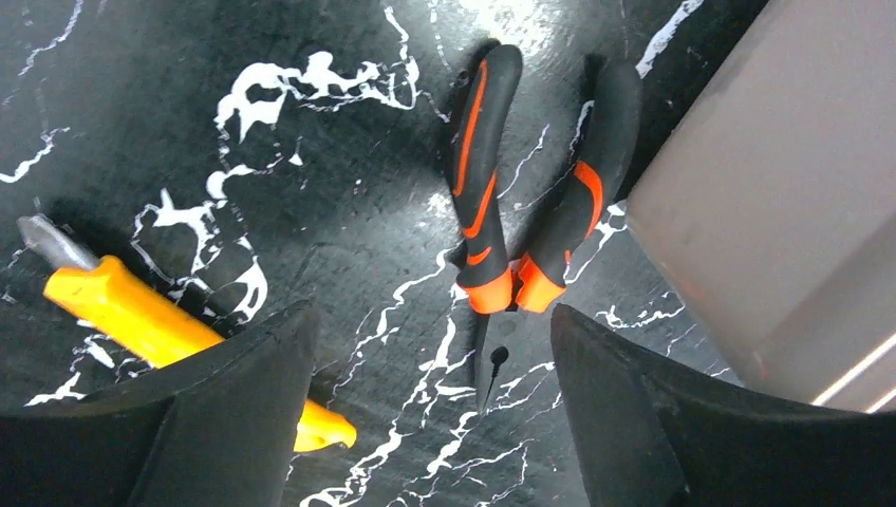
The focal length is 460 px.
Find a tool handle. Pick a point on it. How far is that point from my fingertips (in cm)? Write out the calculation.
Where the fingertips would meet: pixel (432, 312), depth ~ 14.9 cm
Tool handle: pixel (611, 136), depth ~ 15.2 cm
Forward = object depth - fingertip depth = 15.2 - 14.9 = 0.3 cm
Right of the fingertips ~ 6.0 cm
Down from the fingertips ~ -5.8 cm
Straight-line distance = sqrt(forward**2 + right**2 + down**2) = sqrt(0.3**2 + 6.0**2 + (-5.8)**2) = 8.4 cm
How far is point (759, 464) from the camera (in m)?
0.053
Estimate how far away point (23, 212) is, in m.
0.151
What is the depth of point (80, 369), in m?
0.187
